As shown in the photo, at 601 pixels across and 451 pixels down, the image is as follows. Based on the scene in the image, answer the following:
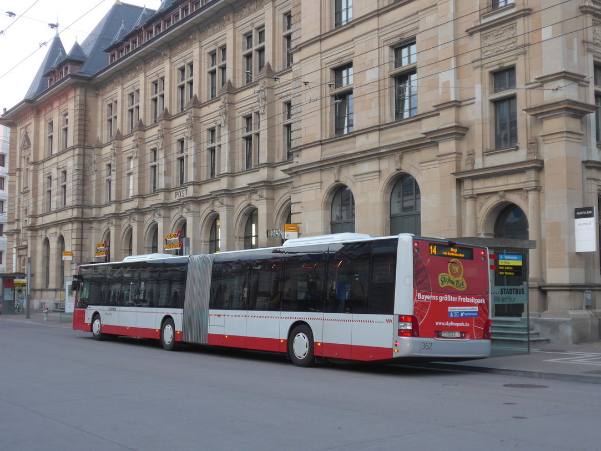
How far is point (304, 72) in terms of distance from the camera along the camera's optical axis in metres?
31.2

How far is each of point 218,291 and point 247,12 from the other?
71.4 ft

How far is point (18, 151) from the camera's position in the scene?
65.7 metres

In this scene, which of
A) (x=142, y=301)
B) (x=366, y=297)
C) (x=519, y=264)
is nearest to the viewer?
(x=366, y=297)

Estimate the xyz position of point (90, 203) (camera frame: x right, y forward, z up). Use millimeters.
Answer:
(-16243, 53995, 1697)

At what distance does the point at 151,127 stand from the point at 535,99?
29.7 m

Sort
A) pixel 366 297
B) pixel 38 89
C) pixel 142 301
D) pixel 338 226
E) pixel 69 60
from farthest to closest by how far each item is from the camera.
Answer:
pixel 38 89 → pixel 69 60 → pixel 338 226 → pixel 142 301 → pixel 366 297

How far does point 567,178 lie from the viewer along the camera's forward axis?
2042 cm

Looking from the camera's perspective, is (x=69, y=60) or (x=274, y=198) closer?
(x=274, y=198)

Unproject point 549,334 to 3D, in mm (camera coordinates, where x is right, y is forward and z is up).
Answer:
(7339, 20475, -3196)

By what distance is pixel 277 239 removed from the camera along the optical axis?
3462 cm

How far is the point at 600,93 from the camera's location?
22.5 metres

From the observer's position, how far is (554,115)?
20.8m

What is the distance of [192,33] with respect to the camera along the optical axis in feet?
137

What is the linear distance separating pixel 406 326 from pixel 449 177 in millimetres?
10614

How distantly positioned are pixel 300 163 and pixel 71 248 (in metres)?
28.8

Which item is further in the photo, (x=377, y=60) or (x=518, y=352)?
(x=377, y=60)

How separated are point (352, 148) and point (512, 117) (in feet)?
25.1

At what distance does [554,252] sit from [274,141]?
1778cm

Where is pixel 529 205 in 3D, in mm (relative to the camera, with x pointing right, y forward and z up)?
(7027, 21391, 605)

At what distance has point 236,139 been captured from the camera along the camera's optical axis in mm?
38072

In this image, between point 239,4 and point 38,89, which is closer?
point 239,4

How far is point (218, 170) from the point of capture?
129 feet
